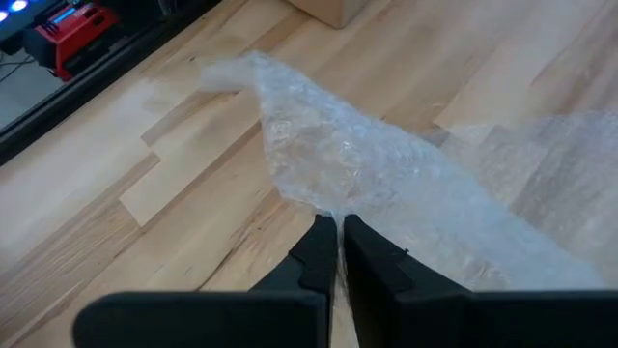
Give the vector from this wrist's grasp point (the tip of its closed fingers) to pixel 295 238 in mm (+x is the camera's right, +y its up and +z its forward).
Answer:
(-22, -30, 141)

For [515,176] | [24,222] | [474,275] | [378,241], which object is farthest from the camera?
[24,222]

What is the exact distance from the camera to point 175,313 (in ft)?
0.112

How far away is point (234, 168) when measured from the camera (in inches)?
11.38

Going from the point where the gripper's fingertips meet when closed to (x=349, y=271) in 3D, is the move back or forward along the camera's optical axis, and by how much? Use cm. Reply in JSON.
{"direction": "back", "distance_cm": 2.1}

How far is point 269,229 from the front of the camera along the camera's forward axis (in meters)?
0.257

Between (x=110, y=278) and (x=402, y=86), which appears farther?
(x=402, y=86)

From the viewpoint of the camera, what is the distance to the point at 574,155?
247mm

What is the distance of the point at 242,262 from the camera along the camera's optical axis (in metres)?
0.248

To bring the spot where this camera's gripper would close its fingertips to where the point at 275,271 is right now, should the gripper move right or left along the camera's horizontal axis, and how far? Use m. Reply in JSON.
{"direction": "left", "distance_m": 0.018}

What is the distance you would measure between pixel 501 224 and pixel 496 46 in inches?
7.33

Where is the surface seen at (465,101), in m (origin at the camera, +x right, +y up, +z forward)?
(0.141, 0.070, 0.285)

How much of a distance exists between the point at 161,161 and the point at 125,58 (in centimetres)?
15.7

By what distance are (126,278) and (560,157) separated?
0.367 m

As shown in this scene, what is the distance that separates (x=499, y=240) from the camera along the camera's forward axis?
0.226 meters

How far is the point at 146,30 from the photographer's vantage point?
14.69 inches

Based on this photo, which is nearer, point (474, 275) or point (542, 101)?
point (474, 275)

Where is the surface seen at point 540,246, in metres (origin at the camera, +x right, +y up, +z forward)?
(0.163, -0.049, 0.221)

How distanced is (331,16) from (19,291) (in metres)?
0.392

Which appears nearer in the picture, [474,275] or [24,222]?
[474,275]

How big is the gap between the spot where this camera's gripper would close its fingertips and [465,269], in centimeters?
15.6

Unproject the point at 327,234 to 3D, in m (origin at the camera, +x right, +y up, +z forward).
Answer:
(0.005, -0.016, 0.086)

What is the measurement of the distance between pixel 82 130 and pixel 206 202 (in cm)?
18.5

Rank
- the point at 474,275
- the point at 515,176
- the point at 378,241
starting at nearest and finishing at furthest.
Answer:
1. the point at 378,241
2. the point at 474,275
3. the point at 515,176

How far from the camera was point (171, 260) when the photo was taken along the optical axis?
0.258 m

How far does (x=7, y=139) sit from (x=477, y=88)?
18.89 inches

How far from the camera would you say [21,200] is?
309mm
